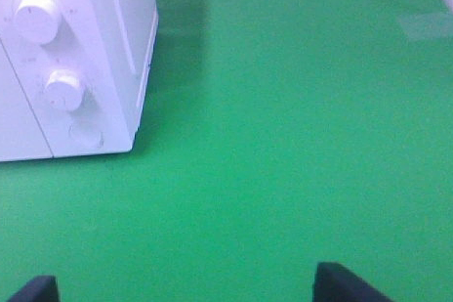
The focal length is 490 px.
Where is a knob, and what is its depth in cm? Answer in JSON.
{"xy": [36, 13], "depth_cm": 40.5}
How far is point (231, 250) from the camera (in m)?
0.44
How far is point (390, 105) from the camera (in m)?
0.55
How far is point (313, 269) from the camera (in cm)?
41.8
